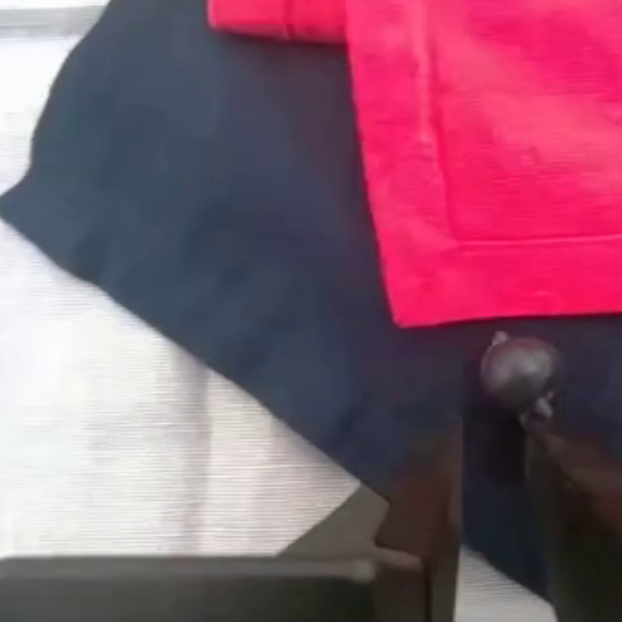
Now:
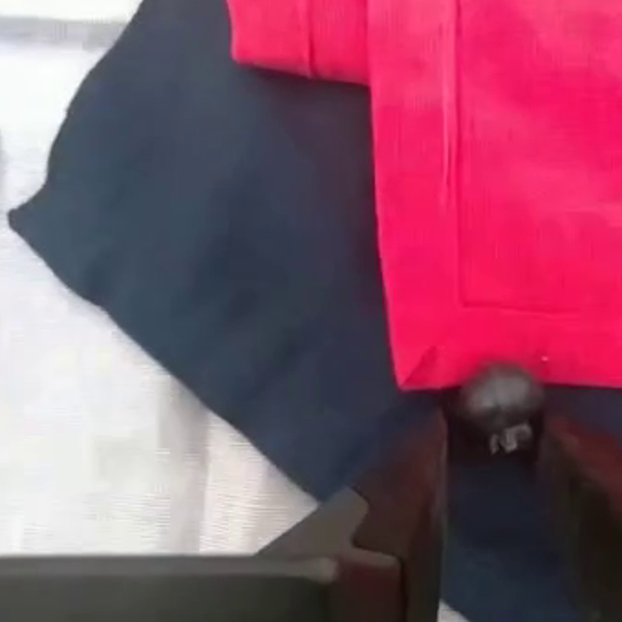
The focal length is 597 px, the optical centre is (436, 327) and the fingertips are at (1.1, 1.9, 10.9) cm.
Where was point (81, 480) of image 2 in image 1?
[82, 464]
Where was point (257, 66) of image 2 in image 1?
[234, 32]
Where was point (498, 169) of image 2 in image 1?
[476, 107]
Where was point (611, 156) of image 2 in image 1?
[581, 85]
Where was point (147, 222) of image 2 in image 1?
[137, 193]
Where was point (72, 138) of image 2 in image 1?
[54, 118]
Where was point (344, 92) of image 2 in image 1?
[322, 52]
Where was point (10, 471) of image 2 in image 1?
[7, 462]
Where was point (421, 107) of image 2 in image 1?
[399, 51]
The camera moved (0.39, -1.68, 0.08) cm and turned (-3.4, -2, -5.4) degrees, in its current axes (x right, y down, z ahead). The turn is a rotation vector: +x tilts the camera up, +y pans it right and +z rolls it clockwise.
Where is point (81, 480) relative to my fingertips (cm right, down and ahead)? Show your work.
In image 1: (82, 464)
Lens distortion: small
With the camera's turn undone = (82, 464) rotated by (3.4, 2, 5.4) degrees = (104, 393)
Parallax in y = 393 - 480 = -87 px
Pixels from centre = 393 - 327 = 66 px
Depth = (focal length · move down - pixels from centre · move ahead) / parallax = (597 · (-1.68) - 66 · 0.08) / (-87) = (-1002.96 - 5.28) / (-87) = -1008.24 / (-87) = 11.6 cm
Right of the camera = (x - centre x) · depth / focal length = (81 - 436) · 11.6 / 597 = -6.9 cm
Down from the camera = (y - centre y) · depth / focal length = (480 - 327) · 11.6 / 597 = 3.0 cm
From the fingertips = (right, down, depth) - fingertips = (-6.9, 3.0, 11.6) - (1.1, 1.9, 10.9) = (-8.0, 1.1, 0.7) cm
If I closed now, would that point be between the fingertips? no
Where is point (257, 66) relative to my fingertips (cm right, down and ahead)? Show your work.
In image 1: (234, 32)
Lens distortion: small
With the camera's turn undone = (234, 32) rotated by (3.4, 2, 5.4) degrees = (282, -27)
Parallax in y = -27 - 66 = -93 px
Pixels from centre = -27 - 327 = -354 px
Depth = (focal length · move down - pixels from centre · move ahead) / parallax = (597 · (-1.68) - (-354) · 0.08) / (-93) = (-1002.96 - (-28.32)) / (-93) = -974.64 / (-93) = 10.5 cm
Right of the camera = (x - centre x) · depth / focal length = (257 - 436) · 10.5 / 597 = -3.1 cm
Down from the camera = (y - centre y) · depth / focal length = (66 - 327) · 10.5 / 597 = -4.6 cm
From the fingertips = (right, down, depth) - fingertips = (-3.1, -4.6, 10.5) - (1.1, 1.9, 10.9) = (-4.2, -6.5, -0.4) cm
If I closed now, would that point be between the fingertips? no
